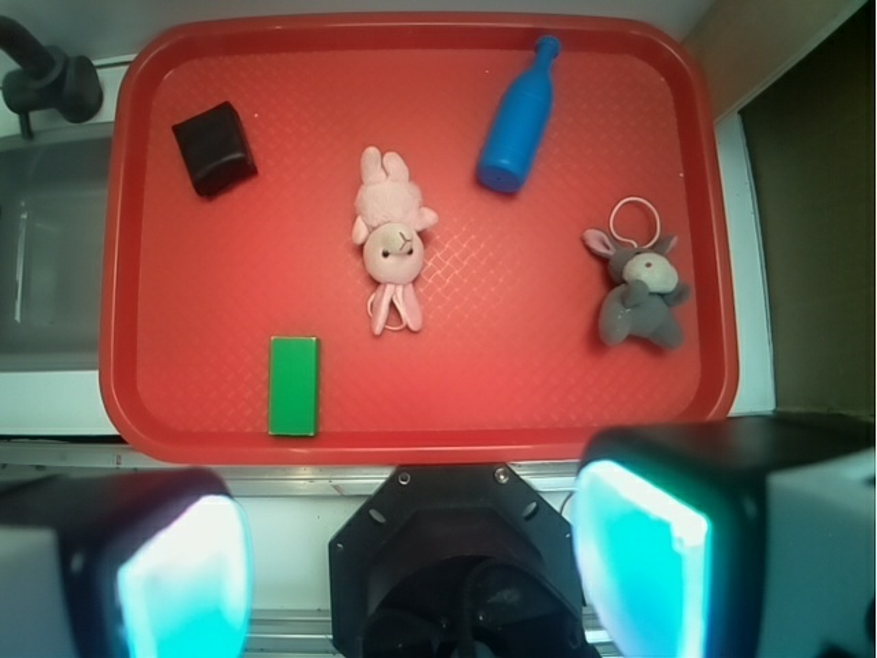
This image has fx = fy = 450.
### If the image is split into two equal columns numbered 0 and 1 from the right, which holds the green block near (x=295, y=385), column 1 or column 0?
column 1

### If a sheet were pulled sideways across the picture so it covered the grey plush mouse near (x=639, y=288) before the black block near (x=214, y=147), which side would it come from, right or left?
right

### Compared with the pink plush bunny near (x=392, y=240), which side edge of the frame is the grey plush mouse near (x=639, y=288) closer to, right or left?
right

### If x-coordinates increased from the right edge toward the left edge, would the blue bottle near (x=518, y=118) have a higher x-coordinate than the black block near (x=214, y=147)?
no

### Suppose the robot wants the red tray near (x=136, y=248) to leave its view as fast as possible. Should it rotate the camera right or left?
right

